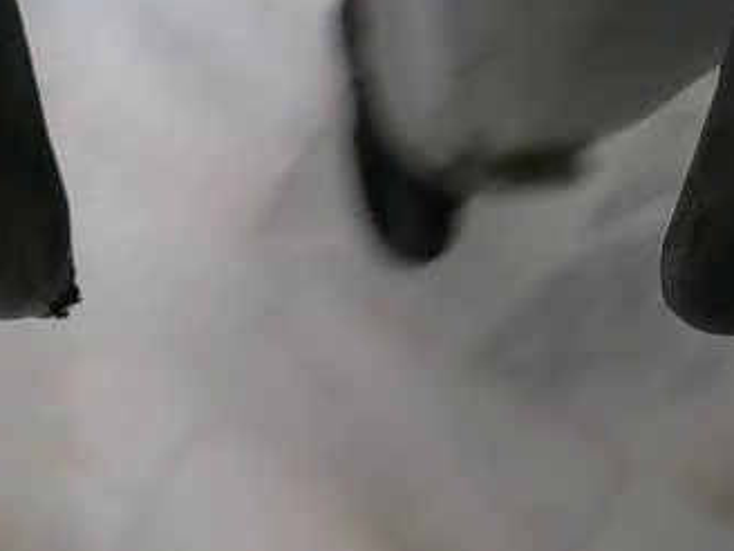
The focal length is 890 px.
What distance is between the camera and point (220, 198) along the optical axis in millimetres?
581

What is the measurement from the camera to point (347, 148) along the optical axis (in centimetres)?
58.9

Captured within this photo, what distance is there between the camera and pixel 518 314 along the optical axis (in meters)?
0.589

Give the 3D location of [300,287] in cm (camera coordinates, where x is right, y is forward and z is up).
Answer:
(-4.2, 57.8, -0.9)

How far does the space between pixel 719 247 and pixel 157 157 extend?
0.521 metres

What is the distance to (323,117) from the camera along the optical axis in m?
0.592

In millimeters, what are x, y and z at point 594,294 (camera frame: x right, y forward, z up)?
(151, 602, -14)

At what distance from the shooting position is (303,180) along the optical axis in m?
0.586

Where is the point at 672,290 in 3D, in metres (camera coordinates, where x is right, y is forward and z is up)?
(0.037, 0.110, -0.002)

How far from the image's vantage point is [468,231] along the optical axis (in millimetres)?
590

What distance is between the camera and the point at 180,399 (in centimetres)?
56.5

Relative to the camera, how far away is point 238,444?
0.565m

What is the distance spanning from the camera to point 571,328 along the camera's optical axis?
597 mm

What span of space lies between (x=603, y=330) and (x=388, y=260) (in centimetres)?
15.3
